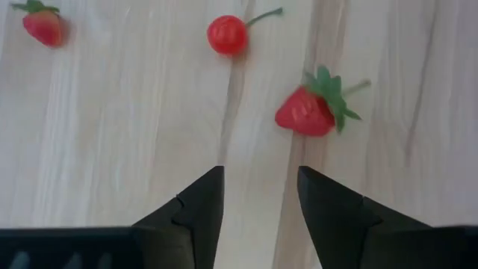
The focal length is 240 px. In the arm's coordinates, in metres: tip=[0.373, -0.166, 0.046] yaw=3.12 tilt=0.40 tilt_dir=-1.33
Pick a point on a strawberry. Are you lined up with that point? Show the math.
Strawberry: pixel (310, 112)
Where the gripper would land: (264, 167)
Gap right in the image: about 0.027 m
Gap up in the image: about 0.035 m
Image right, in the arm's axes = (cos(yaw), sin(yaw)) = (cos(3.12), sin(3.12)) = (-1.000, 0.022)
Image up, in the arm's axes = (-sin(yaw), cos(yaw)) = (-0.022, -1.000)
Move = gap right * image right + gap up * image up = 0.027 * (-1.000, 0.022) + 0.035 * (-0.022, -1.000) = (-0.028, -0.034) m
Target = tip + move = (0.373, -0.166) + (-0.028, -0.034) = (0.345, -0.200) m
Length of the move = sqrt((-0.028)^2 + (-0.034)^2) = 0.044 m
Lined up (within 0.02 m)? 0.044 >= 0.02, so no
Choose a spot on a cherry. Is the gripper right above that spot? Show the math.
Cherry: pixel (228, 34)
Where the gripper would land: (264, 167)
Gap right in the image: about -0.022 m
Gap up in the image: about 0.082 m
Image right, in the arm's axes = (cos(yaw), sin(yaw)) = (cos(3.12), sin(3.12)) = (-1.000, 0.022)
Image up, in the arm's axes = (-sin(yaw), cos(yaw)) = (-0.022, -1.000)
Move = gap right * image right + gap up * image up = -0.022 * (-1.000, 0.022) + 0.082 * (-0.022, -1.000) = (0.020, -0.082) m
Target = tip + move = (0.373, -0.166) + (0.020, -0.082) = (0.393, -0.248) m
Length of the move = sqrt(0.020^2 + (-0.082)^2) = 0.084 m
Lined up (within 0.02 m)? 0.084 >= 0.02, so no
